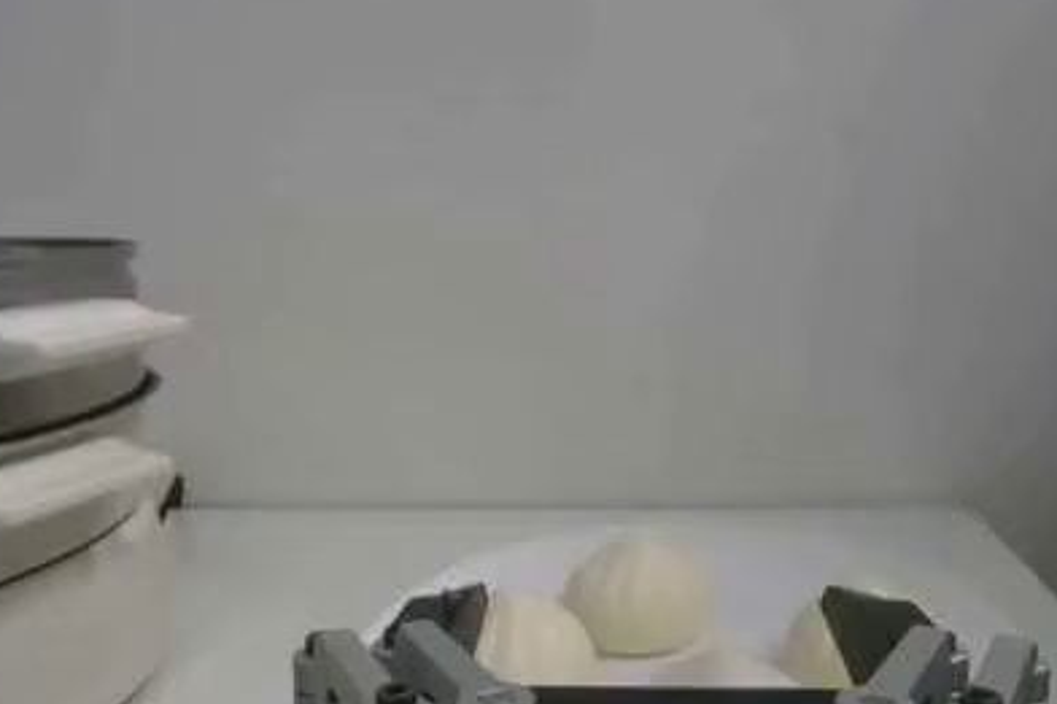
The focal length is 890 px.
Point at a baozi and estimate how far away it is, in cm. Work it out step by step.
Location: (640, 594)
Endpoints: (564, 596), (707, 596)
Size in pixels = 707 - 564 = 143 px
Real size ≈ 7.2 cm
Distance from the camera = focal length × real size / size in pixels = 890 × 7.2 / 143 = 44.8 cm
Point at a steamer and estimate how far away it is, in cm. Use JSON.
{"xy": [55, 333], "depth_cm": 31.2}
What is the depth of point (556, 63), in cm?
59.9
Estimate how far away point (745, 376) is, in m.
0.643
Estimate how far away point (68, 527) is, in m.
0.353
